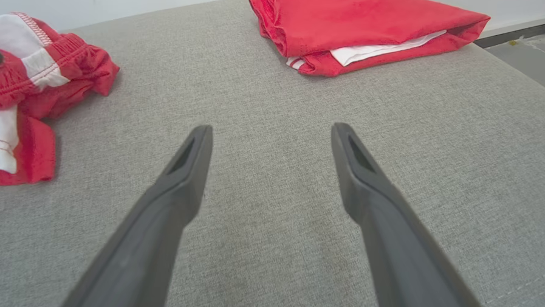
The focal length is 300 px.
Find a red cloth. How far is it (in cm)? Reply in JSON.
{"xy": [321, 16], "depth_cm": 29.4}
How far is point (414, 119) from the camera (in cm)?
22.4
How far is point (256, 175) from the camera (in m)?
0.20
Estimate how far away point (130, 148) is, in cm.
21.9
